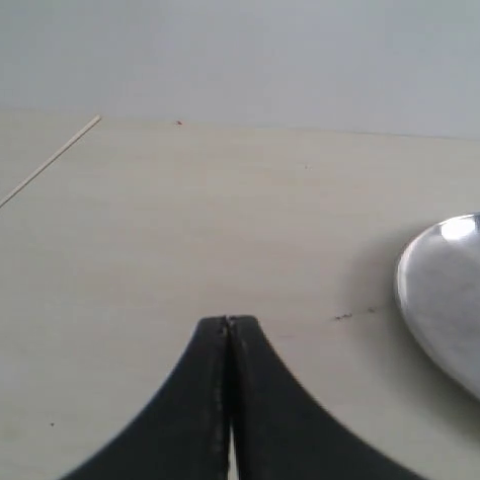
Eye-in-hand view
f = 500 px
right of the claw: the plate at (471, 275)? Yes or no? Yes
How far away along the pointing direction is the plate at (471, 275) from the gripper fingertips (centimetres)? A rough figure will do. ~27 centimetres
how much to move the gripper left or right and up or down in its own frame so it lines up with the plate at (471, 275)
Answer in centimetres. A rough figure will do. 20 centimetres to the right; 11 centimetres down
